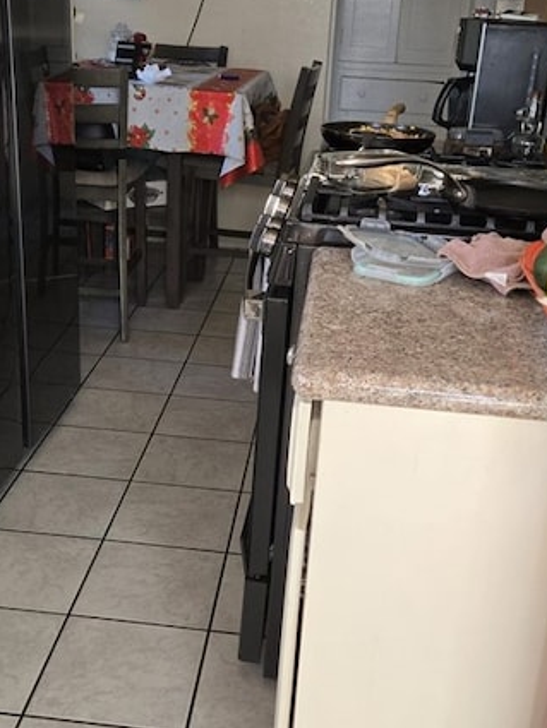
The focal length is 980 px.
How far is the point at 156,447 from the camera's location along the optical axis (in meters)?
2.87

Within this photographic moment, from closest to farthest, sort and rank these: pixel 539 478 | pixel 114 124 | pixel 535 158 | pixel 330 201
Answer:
pixel 539 478
pixel 330 201
pixel 535 158
pixel 114 124

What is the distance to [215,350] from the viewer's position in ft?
11.9

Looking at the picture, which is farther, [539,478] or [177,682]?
[177,682]

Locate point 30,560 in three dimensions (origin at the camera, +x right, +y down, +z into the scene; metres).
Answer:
(-0.57, 0.46, 2.30)

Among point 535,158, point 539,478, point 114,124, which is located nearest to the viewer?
point 539,478

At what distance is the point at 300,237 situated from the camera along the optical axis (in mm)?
1625

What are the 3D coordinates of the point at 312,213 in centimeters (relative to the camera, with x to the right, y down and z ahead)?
(7, -26, 169)

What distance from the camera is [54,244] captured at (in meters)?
2.79

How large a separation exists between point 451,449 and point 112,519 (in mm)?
1486

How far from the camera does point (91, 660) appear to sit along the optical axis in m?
1.99

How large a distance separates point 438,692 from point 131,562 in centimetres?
118

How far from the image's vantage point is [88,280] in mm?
4191

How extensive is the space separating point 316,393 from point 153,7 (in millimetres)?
4181

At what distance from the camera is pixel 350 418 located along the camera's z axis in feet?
3.81

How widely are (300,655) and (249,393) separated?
2032 millimetres

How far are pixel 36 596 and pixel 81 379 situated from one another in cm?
122

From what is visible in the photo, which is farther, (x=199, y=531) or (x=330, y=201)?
(x=199, y=531)

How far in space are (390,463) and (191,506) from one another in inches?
57.9

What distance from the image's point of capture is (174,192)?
3.81 metres

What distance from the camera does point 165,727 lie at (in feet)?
6.00

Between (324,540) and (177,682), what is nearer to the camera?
(324,540)

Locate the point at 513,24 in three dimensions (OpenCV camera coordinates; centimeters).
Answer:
(60, -85, 247)
